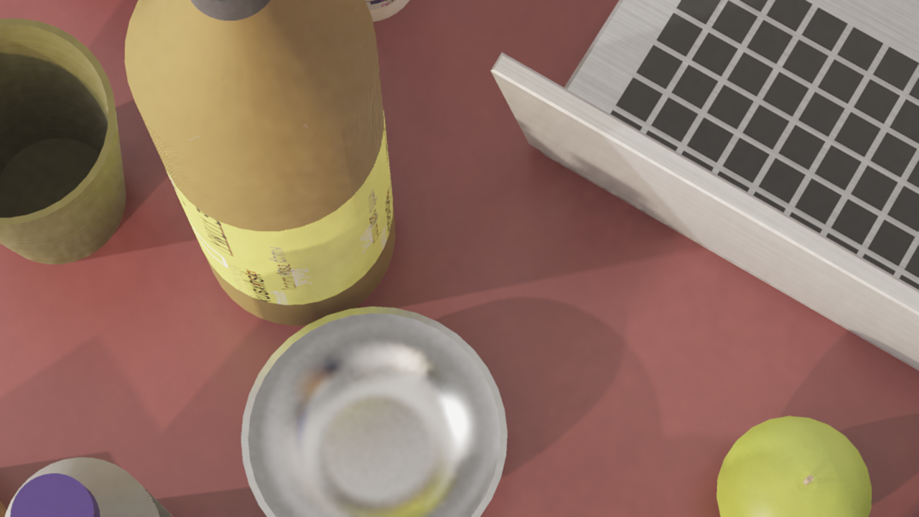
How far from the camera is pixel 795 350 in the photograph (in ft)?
2.939

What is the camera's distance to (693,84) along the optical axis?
3.005 ft

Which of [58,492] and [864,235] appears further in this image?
[864,235]

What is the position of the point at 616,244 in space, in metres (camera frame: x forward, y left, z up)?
(0.909, -0.073, 0.006)

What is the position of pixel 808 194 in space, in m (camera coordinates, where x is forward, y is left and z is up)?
(0.902, -0.161, 0.030)

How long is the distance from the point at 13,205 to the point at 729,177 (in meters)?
0.332

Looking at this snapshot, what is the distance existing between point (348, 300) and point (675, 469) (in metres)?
0.165

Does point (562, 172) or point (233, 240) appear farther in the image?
point (562, 172)

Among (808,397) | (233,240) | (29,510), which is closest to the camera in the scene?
(29,510)

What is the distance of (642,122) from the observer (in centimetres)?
91.2

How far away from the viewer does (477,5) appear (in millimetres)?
940

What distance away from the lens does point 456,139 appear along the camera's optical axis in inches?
36.30

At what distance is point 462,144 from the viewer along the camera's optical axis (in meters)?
0.921

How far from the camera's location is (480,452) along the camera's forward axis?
0.866 m

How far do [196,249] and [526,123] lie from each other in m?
0.177

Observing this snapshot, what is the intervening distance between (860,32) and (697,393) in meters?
0.189

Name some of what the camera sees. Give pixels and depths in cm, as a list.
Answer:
- bowl [374, 421]: 88.2 cm

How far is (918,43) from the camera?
3.027 ft
